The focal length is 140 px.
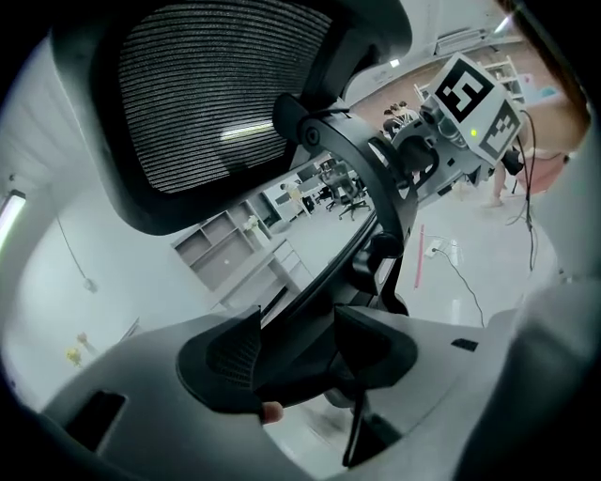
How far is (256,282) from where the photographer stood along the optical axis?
4.925 ft

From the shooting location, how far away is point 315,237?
9.226ft

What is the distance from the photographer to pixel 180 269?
3.374ft

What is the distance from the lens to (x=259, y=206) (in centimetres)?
468.1

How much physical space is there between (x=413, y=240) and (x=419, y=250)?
0.174 m

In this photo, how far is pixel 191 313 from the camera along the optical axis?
1.059 meters

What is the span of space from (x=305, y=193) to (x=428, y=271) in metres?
3.205

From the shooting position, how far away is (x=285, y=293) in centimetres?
181.1

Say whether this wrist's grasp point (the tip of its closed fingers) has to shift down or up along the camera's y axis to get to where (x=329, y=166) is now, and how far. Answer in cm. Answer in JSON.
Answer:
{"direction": "up", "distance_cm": 123.9}

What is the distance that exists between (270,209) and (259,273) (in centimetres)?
374.2

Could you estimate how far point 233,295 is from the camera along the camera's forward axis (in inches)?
40.32

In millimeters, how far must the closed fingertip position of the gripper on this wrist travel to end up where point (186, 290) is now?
1468

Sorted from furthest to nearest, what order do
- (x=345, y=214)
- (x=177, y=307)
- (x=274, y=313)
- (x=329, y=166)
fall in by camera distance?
(x=345, y=214)
(x=329, y=166)
(x=274, y=313)
(x=177, y=307)

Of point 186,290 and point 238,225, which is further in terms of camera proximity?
point 238,225

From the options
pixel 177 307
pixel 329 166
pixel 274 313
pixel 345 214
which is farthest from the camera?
pixel 345 214

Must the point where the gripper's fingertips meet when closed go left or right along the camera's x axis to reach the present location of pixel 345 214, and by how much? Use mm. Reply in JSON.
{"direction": "right", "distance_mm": 947}

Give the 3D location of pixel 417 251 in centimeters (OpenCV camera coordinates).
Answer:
(115.8, 12.1, 117.3)

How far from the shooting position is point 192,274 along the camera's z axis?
109.0 cm

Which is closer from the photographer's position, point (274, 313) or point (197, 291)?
point (197, 291)

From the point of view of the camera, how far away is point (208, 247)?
4.156 feet

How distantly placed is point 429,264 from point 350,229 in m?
1.395

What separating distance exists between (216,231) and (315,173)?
2658 millimetres

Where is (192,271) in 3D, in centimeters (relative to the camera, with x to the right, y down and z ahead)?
(-98.2, 29.8, 108.7)

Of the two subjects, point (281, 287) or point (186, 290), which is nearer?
point (186, 290)

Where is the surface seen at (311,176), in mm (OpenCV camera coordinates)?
(263, -1542, 3288)

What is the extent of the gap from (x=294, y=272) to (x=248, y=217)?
0.808 meters

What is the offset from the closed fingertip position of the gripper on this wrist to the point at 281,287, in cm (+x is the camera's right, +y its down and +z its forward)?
(-22.1, 47.6, 140.2)
